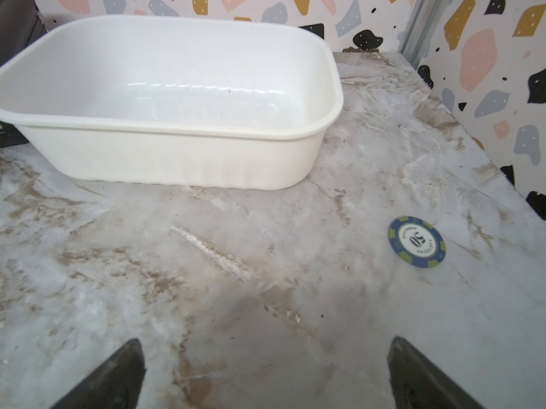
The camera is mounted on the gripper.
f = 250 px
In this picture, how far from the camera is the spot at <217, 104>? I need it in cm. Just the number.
27.8

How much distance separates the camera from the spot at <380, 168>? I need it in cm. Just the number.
23.1

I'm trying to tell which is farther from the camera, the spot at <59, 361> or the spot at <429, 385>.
spot at <59, 361>

